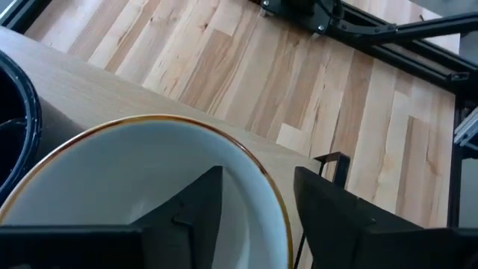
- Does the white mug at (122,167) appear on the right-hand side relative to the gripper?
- No
